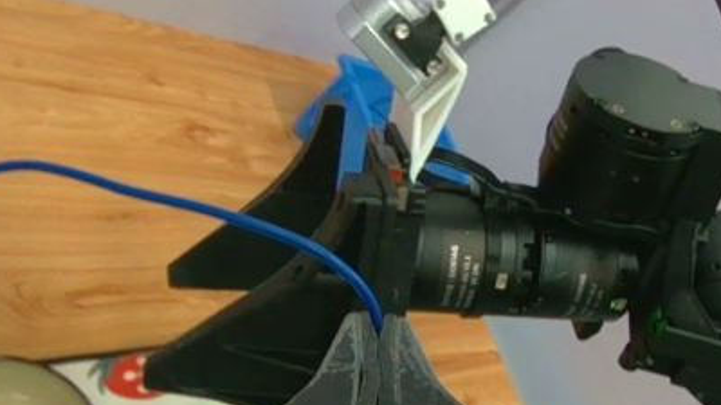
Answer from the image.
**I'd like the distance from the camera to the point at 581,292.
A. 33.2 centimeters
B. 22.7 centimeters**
A. 33.2 centimeters

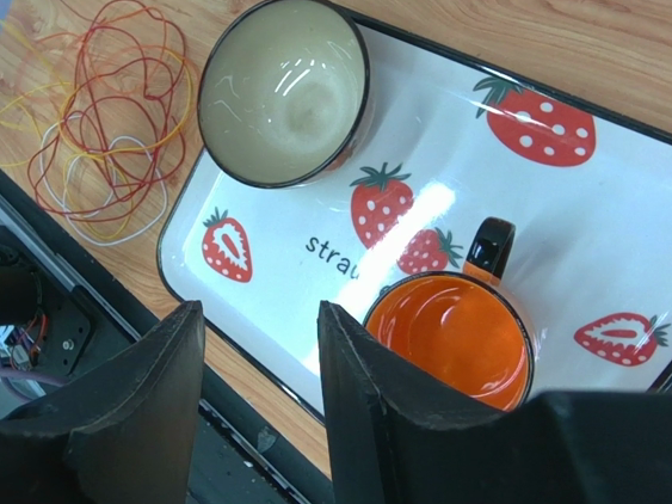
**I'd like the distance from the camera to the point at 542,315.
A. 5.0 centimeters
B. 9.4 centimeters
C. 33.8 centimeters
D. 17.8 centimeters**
C. 33.8 centimeters

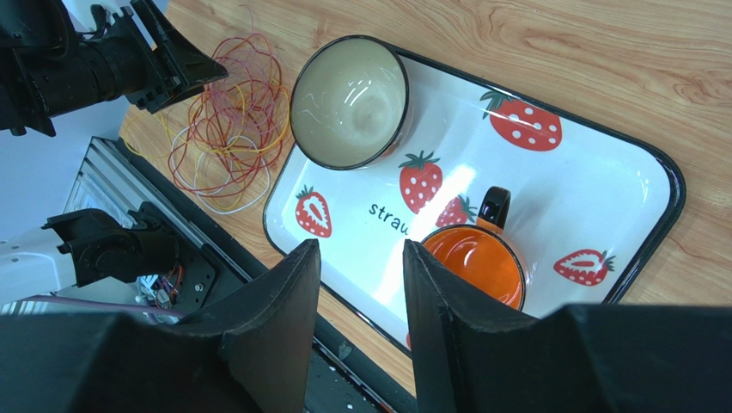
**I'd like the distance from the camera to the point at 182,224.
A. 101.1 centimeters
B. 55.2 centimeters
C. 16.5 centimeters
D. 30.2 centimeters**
B. 55.2 centimeters

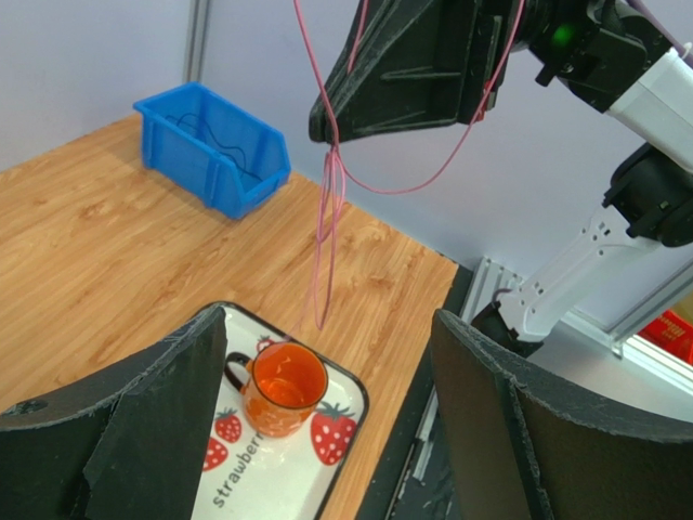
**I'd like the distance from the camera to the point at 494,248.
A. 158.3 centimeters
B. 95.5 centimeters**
B. 95.5 centimeters

